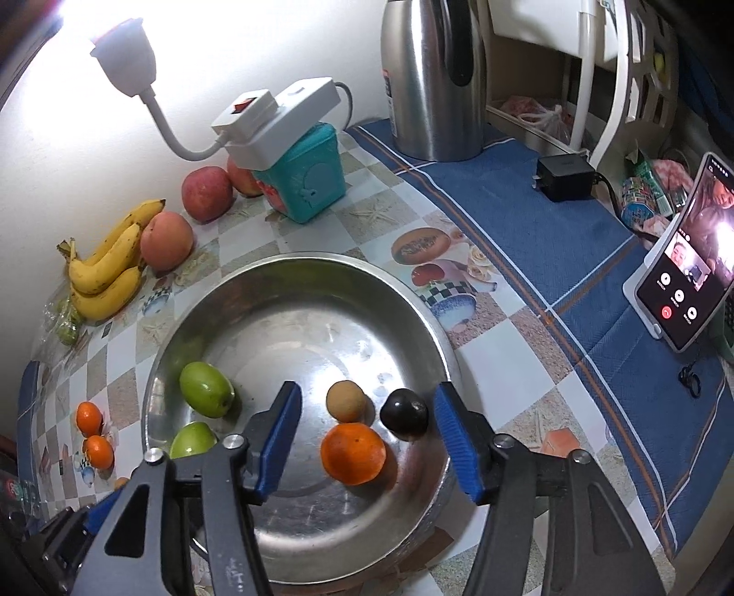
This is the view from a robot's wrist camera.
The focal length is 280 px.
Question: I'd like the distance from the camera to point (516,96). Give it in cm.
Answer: 34.0 centimetres.

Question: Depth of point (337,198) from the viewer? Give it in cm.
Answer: 28.7 centimetres.

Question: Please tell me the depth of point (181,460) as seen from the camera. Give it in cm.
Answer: 6.6 centimetres.

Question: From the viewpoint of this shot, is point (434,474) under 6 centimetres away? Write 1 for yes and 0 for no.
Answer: 0

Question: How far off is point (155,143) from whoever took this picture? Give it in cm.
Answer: 26.7 centimetres.

